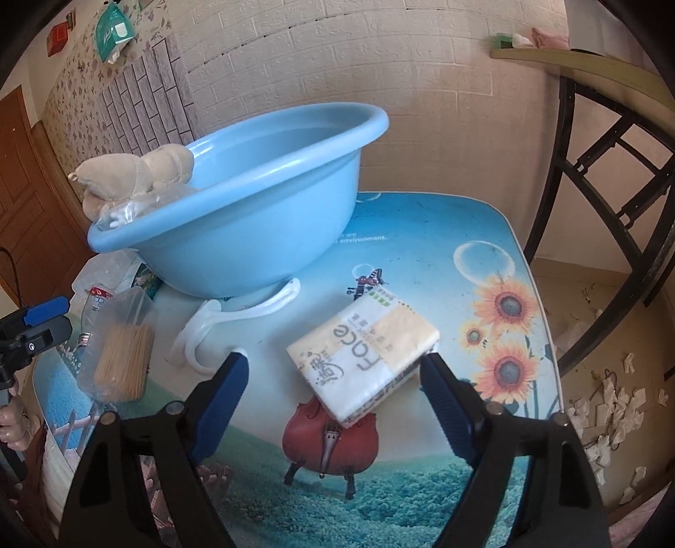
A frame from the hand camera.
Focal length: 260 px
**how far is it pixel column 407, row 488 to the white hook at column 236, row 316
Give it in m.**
0.139 metres

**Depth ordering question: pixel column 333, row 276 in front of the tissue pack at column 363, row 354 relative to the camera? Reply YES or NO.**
NO

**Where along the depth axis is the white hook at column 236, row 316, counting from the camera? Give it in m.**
0.159 metres

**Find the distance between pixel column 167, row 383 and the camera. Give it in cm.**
13.8 centimetres

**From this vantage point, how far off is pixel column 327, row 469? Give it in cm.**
9.6 centimetres

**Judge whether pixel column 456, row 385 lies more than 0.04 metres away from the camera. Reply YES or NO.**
YES

